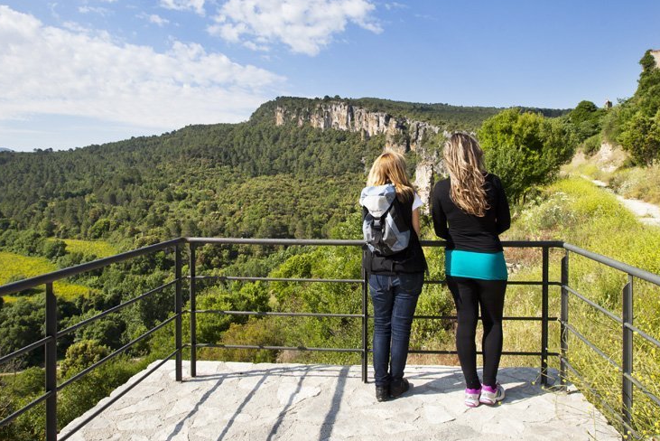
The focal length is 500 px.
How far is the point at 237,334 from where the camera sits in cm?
2043

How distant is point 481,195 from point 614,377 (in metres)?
1.24

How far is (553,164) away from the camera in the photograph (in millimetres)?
19007

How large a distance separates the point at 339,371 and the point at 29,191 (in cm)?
8798

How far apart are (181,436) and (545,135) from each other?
2223cm

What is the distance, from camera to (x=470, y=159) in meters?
2.82

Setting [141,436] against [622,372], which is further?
[141,436]

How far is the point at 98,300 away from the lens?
136ft

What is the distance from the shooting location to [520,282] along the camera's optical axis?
3104mm

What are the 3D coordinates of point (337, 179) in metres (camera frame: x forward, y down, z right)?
(64.83, -5.50, 0.99)

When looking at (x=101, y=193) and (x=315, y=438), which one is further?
(x=101, y=193)

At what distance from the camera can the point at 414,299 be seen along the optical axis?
123 inches

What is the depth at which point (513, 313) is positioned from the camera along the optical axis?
6804 mm

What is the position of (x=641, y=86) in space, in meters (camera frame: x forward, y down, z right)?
(23.84, -6.66, 15.44)

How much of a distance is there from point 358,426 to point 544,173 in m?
16.7

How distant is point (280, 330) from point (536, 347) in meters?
13.9

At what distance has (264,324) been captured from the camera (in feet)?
68.2

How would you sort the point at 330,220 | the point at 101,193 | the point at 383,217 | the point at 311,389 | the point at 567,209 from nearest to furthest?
the point at 383,217 → the point at 311,389 → the point at 567,209 → the point at 330,220 → the point at 101,193

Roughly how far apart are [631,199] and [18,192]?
8618 cm

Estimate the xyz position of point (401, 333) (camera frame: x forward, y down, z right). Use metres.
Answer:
(3.16, 0.69, 0.45)

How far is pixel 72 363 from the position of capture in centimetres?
2682

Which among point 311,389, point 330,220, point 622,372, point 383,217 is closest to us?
point 622,372
